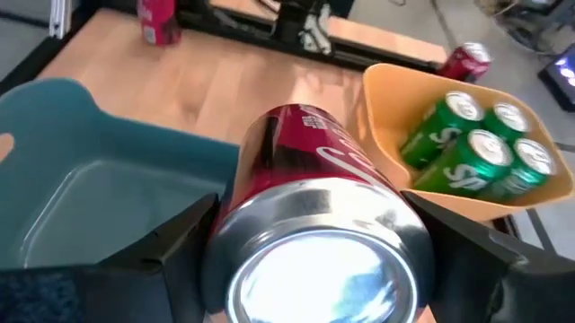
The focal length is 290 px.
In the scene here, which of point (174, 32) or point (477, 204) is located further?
point (174, 32)

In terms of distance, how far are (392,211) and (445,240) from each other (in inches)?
0.76

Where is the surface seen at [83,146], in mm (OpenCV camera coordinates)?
(-236, -16, 333)

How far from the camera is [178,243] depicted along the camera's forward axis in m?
0.067

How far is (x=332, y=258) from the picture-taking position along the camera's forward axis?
0.074 metres

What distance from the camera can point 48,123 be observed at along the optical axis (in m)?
0.286

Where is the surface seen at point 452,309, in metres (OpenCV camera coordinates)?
(0.045, 0.040, 0.077)

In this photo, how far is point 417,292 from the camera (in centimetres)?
7.7

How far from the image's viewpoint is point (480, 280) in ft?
0.220

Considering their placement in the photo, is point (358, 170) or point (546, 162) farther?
point (546, 162)

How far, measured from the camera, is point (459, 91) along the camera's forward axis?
17.43 inches

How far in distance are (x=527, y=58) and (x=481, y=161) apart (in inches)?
137.19

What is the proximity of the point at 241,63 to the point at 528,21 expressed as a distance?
13.276 ft

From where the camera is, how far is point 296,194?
72mm

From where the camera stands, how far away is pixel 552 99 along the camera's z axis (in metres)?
2.512

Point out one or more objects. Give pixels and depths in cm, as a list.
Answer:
- yellow bin (386, 117): 48.8 cm

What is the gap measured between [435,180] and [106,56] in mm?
537

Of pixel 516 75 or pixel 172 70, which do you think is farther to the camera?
pixel 516 75
